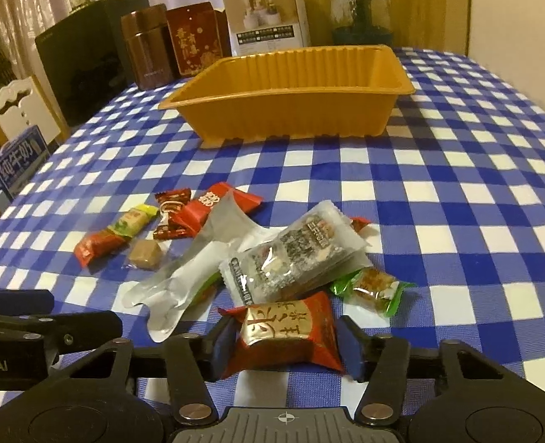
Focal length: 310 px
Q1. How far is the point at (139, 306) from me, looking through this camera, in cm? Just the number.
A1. 20.0

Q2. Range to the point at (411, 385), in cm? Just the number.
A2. 12.0

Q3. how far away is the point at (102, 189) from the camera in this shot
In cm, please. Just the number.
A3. 33.0

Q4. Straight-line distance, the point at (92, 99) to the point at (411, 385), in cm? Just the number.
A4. 108.0

